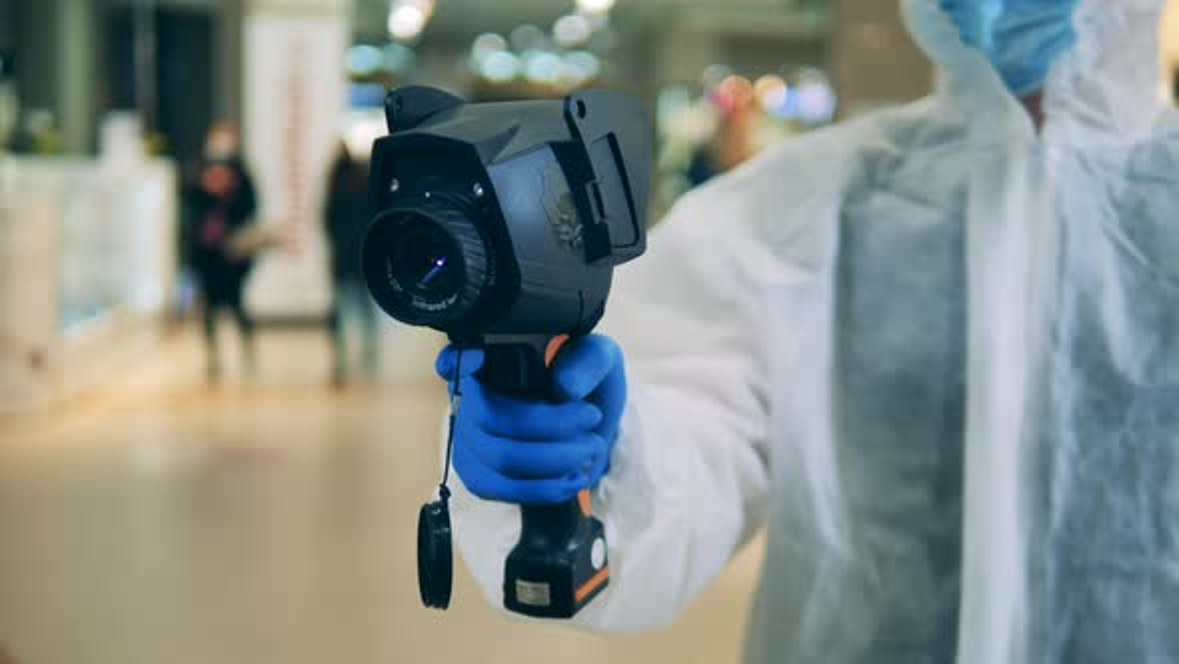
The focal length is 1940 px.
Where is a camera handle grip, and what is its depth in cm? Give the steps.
Pixel: (548, 529)
Endpoints: (518, 339), (564, 617)
Size in the image = sqrt((564 - 518)^2 + (617 - 339)^2) = 282 px
True size ≈ 14.2 cm
Distance from the camera = focal length * true size / size in the image = 1940 * 14.2 / 282 = 97.7 cm
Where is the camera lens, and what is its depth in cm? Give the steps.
Pixel: (424, 265)
Endpoints: (364, 241), (484, 287)
Size in the image = sqrt((484 - 364)^2 + (287 - 241)^2) = 129 px
True size ≈ 5.8 cm
Distance from the camera = focal length * true size / size in the image = 1940 * 5.8 / 129 = 87.2 cm
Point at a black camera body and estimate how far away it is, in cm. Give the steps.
Pixel: (510, 275)
Endpoints: (502, 103), (530, 615)
Size in the image = sqrt((530 - 502)^2 + (615 - 103)^2) = 513 px
True size ≈ 23.8 cm
Distance from the camera = focal length * true size / size in the image = 1940 * 23.8 / 513 = 90.0 cm
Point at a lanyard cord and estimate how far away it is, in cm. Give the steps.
Pixel: (450, 425)
Endpoints: (444, 501), (460, 349)
Size in the image = sqrt((460 - 444)^2 + (501 - 349)^2) = 153 px
True size ≈ 7.4 cm
Distance from the camera = focal length * true size / size in the image = 1940 * 7.4 / 153 = 93.8 cm
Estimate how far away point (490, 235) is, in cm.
88.1
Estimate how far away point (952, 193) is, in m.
1.11
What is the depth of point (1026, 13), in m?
1.08
